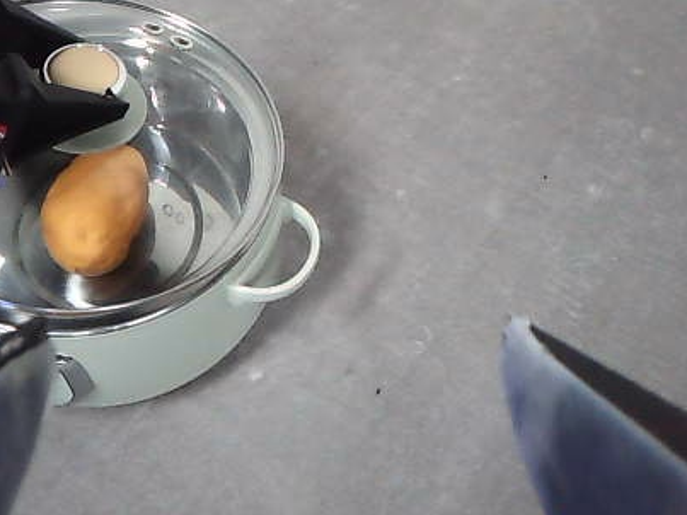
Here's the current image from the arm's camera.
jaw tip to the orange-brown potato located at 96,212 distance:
375mm
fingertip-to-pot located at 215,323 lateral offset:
38mm left
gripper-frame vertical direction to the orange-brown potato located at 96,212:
down
